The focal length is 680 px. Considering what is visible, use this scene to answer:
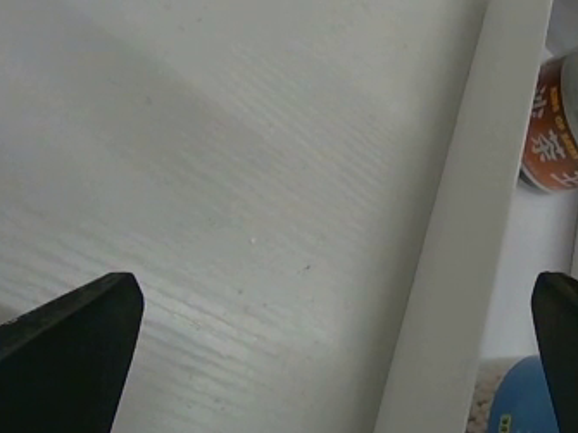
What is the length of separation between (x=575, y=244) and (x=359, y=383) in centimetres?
14.9

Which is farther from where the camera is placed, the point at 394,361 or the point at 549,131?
the point at 549,131

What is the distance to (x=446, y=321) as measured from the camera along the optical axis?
0.754ft

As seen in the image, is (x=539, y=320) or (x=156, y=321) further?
(x=156, y=321)

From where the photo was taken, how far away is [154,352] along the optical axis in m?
0.199

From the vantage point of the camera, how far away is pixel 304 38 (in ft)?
0.835

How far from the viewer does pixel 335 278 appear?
24.0cm

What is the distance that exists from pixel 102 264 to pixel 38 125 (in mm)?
43

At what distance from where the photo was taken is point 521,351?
286 millimetres

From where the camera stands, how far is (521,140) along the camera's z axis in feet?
0.804

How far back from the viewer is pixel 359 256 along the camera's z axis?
0.248 metres

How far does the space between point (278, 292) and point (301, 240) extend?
0.021 metres

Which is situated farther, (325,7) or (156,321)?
(325,7)

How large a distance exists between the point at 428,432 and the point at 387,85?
13.8 centimetres

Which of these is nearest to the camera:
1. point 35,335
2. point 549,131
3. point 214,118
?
point 35,335

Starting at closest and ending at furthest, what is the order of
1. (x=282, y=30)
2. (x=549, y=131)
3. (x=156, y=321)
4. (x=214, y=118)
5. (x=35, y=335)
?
(x=35, y=335) → (x=156, y=321) → (x=214, y=118) → (x=282, y=30) → (x=549, y=131)

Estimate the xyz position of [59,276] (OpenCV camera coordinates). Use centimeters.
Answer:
(-6.2, 1.6, 18.9)

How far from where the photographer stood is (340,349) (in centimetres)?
23.5

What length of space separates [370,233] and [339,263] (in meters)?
0.019

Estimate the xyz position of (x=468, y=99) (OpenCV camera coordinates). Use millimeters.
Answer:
(80, -52, 292)

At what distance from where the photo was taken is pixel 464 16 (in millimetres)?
312

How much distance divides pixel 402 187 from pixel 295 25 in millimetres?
75

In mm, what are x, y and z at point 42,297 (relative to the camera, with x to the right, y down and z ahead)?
(-65, 22, 186)
